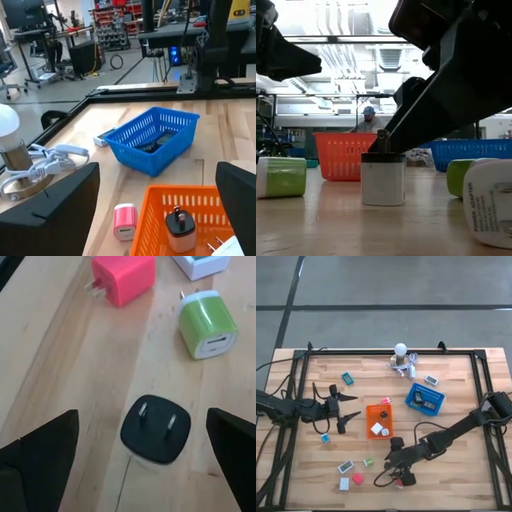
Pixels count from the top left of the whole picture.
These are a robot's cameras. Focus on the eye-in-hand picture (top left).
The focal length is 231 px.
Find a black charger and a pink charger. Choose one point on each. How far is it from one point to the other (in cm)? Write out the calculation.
Black charger: at (179, 222), depth ~ 24.9 cm
Pink charger: at (124, 220), depth ~ 27.6 cm
Difference in the image plane ~ 6.2 cm
Depth difference = 27.6 - 24.9 = 2.7 cm
Straight-line distance = sqrt(difference in the image plane**2 + depth difference**2) = sqrt(6.2**2 + 2.7**2) = 6.8 cm
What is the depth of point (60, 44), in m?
4.509
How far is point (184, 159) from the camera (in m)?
0.414
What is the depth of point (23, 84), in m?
4.555
